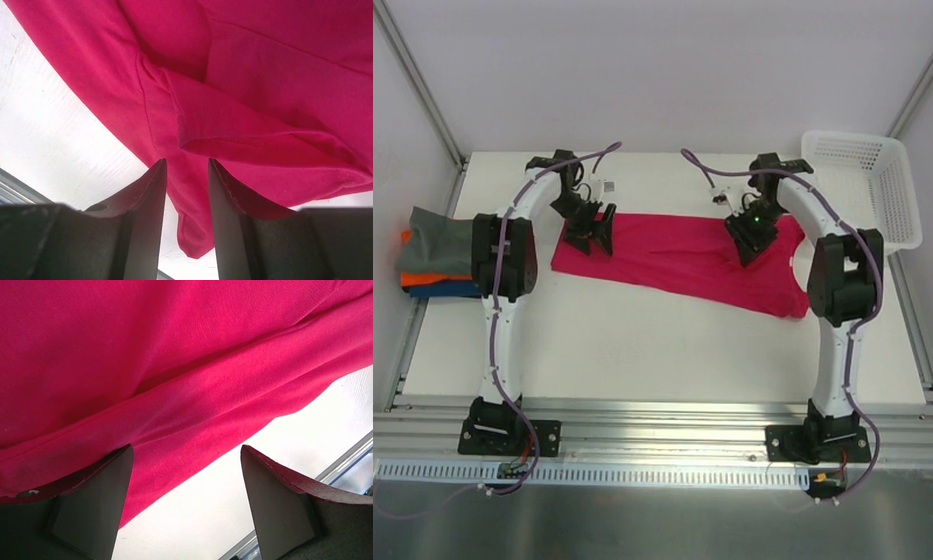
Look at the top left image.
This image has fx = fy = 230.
Input: How much distance separates the camera from pixel column 220, row 232? In metres, please. Just the number.
Output: 0.101
Input: Depth reading at pixel column 275, row 18? In metres, please. Just the number.
Output: 0.131
Input: What is the range offset of pixel column 122, row 113 behind pixel column 356, row 68? In metres, please. Just the number.
Output: 0.061
